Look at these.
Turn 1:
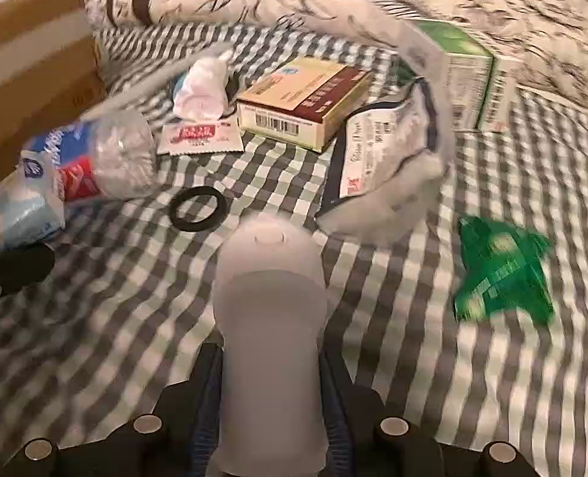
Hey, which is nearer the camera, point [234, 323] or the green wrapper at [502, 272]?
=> point [234, 323]
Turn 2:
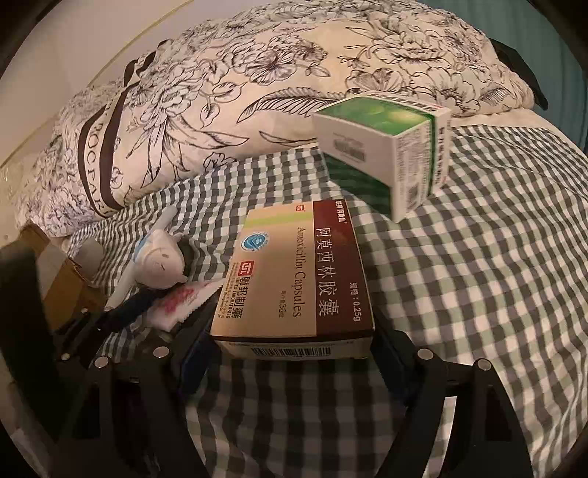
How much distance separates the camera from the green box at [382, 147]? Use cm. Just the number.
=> 12.1
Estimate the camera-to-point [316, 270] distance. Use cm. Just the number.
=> 10.8
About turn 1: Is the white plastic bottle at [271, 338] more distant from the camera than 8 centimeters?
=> yep
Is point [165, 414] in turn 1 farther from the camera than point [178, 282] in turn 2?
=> nope
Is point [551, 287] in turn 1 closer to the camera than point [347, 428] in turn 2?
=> nope
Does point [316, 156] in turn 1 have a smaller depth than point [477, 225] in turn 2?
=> nope
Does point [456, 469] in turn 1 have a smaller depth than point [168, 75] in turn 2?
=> yep
